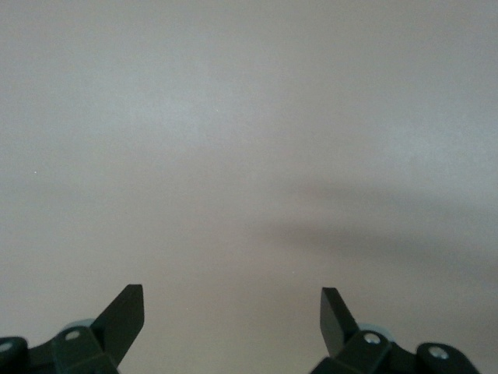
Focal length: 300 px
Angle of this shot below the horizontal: 82°
